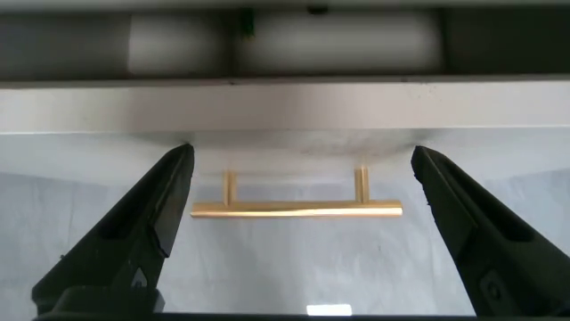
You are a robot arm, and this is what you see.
What's the depth of the spot at x=275, y=281 in this frame? Report lengths in inches. Round it. Tell me briefly.
=> The spot at x=275, y=281 has a depth from the camera of 24 in.
Range to the spot at x=5, y=256? Report lengths in inches. Round it. Tell me briefly.
=> From the lens, the spot at x=5, y=256 is about 26 in away.
Can you tell how far the spot at x=266, y=290 is from the camera? Report lengths in inches. Round it. Tell me briefly.
=> The distance between the lens and the spot at x=266, y=290 is 24 in.
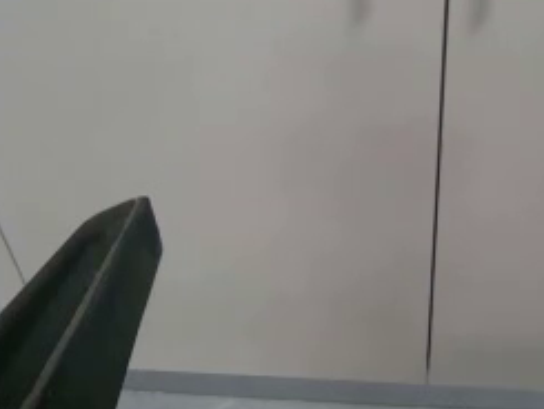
What's the depth of the cabinet doors at x=442, y=87 in this frame? Report lengths in inches. Round it. Tell me briefly.
=> The cabinet doors at x=442, y=87 has a depth from the camera of 21 in.
Range to the spot at x=147, y=376? Report lengths in inches. Round it. Tell me briefly.
=> From the lens, the spot at x=147, y=376 is about 36 in away.
Can you tell how far the spot at x=103, y=47 is from the camera? Report lengths in inches. Round it. Tell me briefly.
=> The distance between the lens and the spot at x=103, y=47 is 22 in.
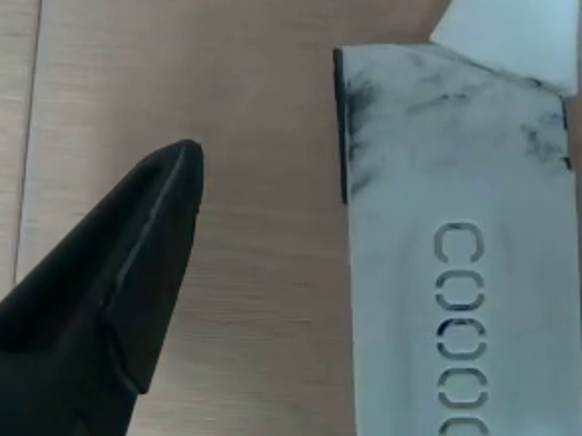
What's the depth of the blade at x=465, y=277 in this frame? Report lengths in inches. Round it. Tell me briefly.
=> The blade at x=465, y=277 has a depth from the camera of 5 in.
Range to the spot at x=120, y=112? Report lengths in inches. Round it. Tell me briefly.
=> From the lens, the spot at x=120, y=112 is about 6 in away.
Can you tell how far the spot at x=140, y=38 is from the camera? Report lengths in inches. Round it. Tell me briefly.
=> The distance between the lens and the spot at x=140, y=38 is 6 in.
